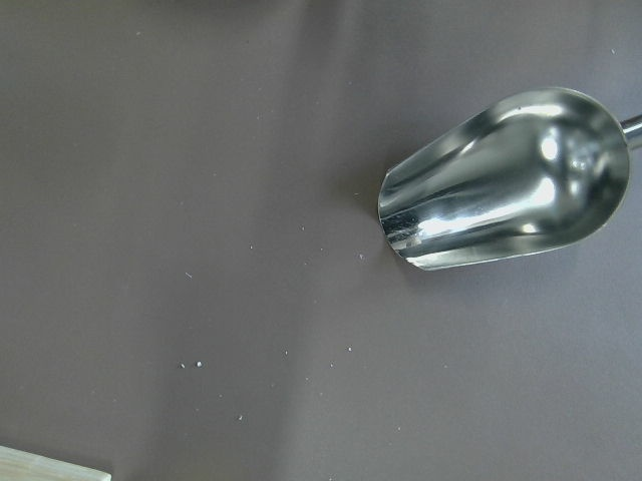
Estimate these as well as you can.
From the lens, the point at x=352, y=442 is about 31 centimeters away.
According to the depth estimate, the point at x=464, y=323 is 31 centimeters from the camera.
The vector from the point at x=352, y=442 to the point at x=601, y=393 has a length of 17 centimeters.
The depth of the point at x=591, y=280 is 31 centimeters.
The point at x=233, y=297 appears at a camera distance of 32 centimeters.
